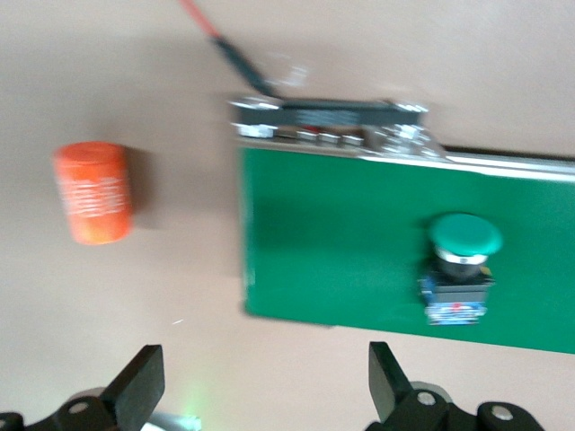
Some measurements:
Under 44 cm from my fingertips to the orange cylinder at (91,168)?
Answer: Yes
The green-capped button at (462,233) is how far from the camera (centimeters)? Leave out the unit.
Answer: 22.2
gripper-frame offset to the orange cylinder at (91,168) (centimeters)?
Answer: left by 14.8; up by 9.3; forward by 11.8
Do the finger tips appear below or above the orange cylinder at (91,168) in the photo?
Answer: Below
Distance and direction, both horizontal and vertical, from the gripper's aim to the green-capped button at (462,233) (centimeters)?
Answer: right by 12.0; up by 4.8
